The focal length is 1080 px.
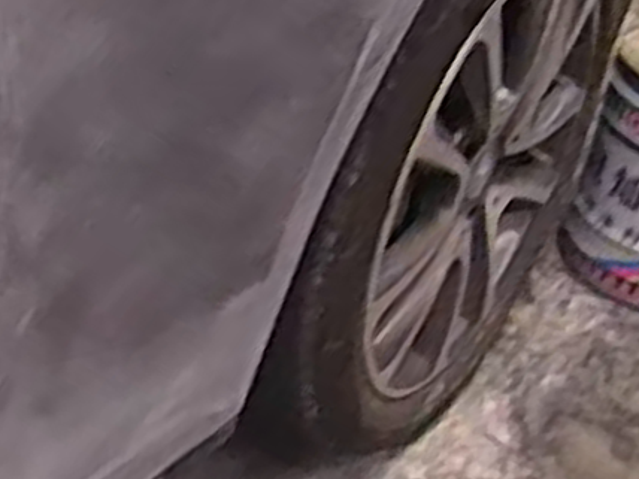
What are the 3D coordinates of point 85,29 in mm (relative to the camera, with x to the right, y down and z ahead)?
(-101, -91, 472)

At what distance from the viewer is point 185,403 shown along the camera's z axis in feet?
2.395

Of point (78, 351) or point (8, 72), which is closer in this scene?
point (8, 72)

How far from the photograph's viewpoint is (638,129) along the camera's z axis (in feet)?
4.371

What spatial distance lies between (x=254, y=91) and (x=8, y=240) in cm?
17.4

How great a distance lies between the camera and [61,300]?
0.552 metres

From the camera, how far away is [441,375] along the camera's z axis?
1197 millimetres

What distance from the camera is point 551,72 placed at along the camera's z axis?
3.579 feet

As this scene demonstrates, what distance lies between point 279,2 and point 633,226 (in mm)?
890

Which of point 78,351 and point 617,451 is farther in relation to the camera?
point 617,451

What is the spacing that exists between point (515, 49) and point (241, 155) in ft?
1.572

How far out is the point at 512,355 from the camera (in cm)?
132.9

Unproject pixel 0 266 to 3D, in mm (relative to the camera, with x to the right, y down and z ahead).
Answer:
(-145, 12, 498)

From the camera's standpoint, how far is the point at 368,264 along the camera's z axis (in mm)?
876

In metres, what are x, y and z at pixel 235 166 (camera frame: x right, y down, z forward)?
(-0.049, -0.043, 0.631)

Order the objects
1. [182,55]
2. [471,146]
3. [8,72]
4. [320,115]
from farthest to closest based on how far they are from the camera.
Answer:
[471,146], [320,115], [182,55], [8,72]

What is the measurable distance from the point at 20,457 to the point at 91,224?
146 mm

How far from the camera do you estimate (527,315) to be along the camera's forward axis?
1.391 m

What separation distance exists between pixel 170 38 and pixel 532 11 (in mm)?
568

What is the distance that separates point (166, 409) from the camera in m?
0.708

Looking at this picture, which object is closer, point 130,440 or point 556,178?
point 130,440

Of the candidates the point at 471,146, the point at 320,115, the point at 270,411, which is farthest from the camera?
the point at 270,411

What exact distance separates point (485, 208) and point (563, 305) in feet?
1.141
